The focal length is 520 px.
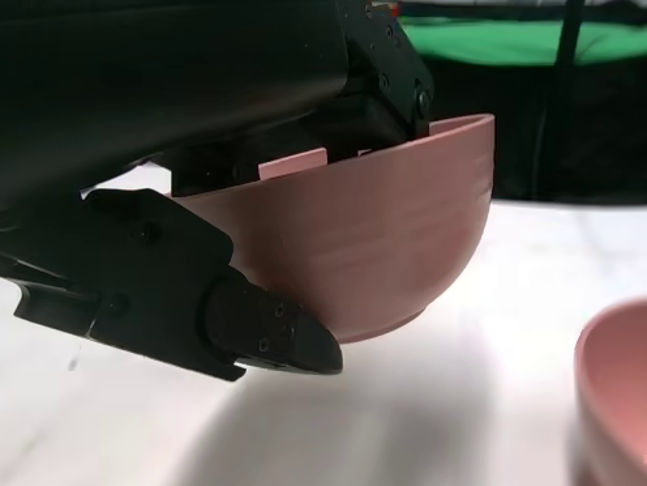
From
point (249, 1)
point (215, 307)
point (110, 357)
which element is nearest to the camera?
point (249, 1)

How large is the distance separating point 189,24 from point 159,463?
0.612 ft

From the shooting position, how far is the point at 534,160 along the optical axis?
0.761 meters

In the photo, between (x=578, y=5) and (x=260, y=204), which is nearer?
(x=260, y=204)

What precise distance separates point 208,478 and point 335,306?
10.3 centimetres

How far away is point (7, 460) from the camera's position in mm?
209

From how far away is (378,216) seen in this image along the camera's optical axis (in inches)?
4.94

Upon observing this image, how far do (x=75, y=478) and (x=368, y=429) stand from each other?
0.113 meters

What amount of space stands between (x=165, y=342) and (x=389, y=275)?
61mm

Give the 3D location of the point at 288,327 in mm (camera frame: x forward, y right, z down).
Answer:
(126, -8, 20)

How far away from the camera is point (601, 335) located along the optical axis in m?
0.196

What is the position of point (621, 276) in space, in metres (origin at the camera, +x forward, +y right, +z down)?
(0.333, 0.199, 0.022)

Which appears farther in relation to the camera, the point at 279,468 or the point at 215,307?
the point at 279,468

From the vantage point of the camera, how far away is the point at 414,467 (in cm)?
20.3

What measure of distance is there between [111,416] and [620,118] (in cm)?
74.3

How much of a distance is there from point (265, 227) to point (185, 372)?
0.151 m

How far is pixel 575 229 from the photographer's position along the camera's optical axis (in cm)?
40.2

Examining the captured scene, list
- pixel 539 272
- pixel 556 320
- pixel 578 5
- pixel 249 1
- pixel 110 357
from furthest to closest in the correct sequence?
pixel 578 5 > pixel 539 272 > pixel 556 320 > pixel 110 357 > pixel 249 1

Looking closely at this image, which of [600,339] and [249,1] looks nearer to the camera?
[249,1]

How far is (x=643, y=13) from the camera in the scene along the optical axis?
91.2 centimetres

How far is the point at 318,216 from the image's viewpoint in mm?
122

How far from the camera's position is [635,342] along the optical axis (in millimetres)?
204

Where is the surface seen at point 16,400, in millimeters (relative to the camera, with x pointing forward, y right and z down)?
(237, -135, 69)
